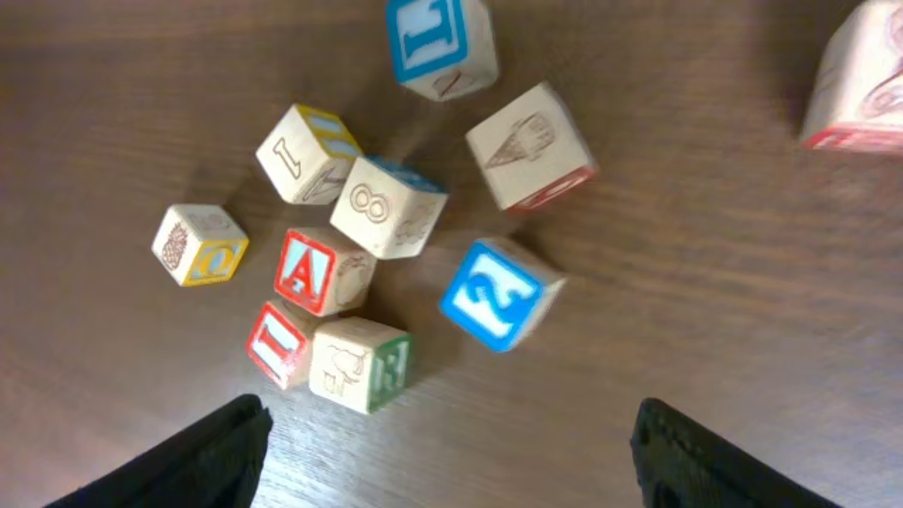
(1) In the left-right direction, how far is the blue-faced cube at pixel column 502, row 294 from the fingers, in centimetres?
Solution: I'd say 1.9 cm to the right.
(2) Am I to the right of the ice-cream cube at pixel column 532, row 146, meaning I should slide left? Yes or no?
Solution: No
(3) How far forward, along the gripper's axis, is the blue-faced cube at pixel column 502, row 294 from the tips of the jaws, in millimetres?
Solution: Around 69 mm to go.
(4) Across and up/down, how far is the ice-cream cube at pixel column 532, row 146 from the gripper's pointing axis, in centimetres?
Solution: Move 2.8 cm to the right and 4.0 cm up.
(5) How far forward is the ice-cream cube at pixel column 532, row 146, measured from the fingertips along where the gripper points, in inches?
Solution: It's 3.3 in.
